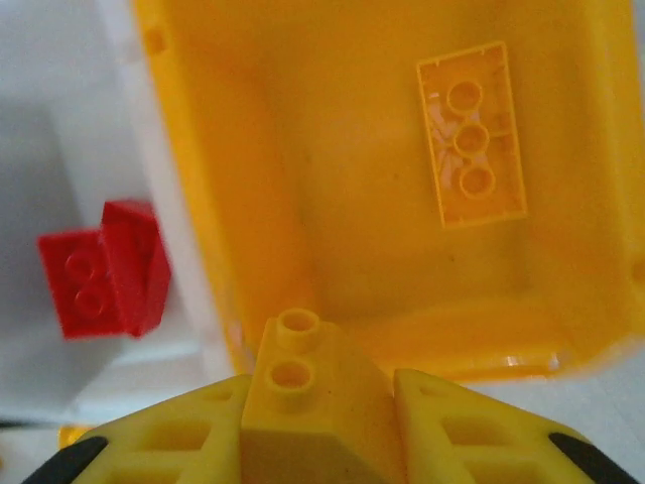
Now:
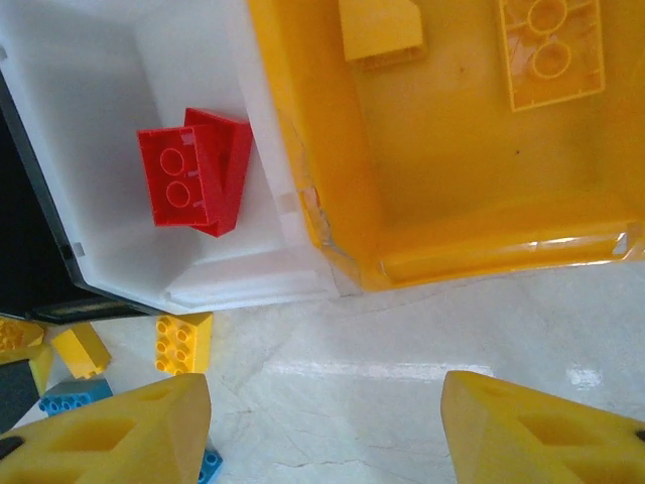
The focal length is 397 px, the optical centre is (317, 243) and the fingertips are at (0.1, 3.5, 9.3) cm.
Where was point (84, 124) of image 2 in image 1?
out of view
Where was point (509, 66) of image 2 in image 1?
[438, 183]
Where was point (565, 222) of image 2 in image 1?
[501, 340]
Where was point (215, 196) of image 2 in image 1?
[133, 301]
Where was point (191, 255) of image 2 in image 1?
[108, 355]
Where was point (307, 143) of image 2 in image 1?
[234, 278]
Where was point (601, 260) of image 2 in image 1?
[535, 375]
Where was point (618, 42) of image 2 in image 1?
[535, 174]
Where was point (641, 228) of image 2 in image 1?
[571, 356]
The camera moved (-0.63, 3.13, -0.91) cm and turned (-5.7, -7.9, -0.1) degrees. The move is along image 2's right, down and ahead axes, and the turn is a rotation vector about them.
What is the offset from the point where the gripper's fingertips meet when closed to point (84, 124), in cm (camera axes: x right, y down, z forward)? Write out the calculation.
Same point in image 1: out of view, so can't triangulate
Depth ≈ 19.7 cm
Right of the camera ≈ -11.7 cm
Down from the camera ≈ -6.0 cm
Offset = (right, down, depth) − fingertips = (-11.7, -6.0, 19.7) − (0.1, 3.5, 9.3) = (-11.8, -9.5, 10.4) cm
Is that point where the fingertips would close? no
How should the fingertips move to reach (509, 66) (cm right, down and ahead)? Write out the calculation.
Same point in image 1: (438, 183)
Lens distortion: small
Without the rotation = (438, 183) rotated by (5.7, 7.9, 0.1) degrees = (504, 138)
Parallax in y = 138 − 66 = 72 px
Pixels from centre = 138 − 243 = -105 px
Depth = (focal length × move down − pixels from centre × move ahead) ÷ parallax = (397 × 3.13 − (-105) × (-0.91)) ÷ 72 = (1242.61 − 95.55) ÷ 72 = 1147.06 ÷ 72 = 15.9 cm
Right of the camera = (x − centre x) × depth ÷ focal length = (509 − 317) × 15.9 ÷ 397 = 7.7 cm
Down from the camera = (y − centre y) × depth ÷ focal length = (66 − 243) × 15.9 ÷ 397 = -7.1 cm
Offset = (right, down, depth) − fingertips = (7.7, -7.1, 15.9) − (0.1, 3.5, 9.3) = (7.6, -10.6, 6.6) cm
Is that point where the fingertips would close? no
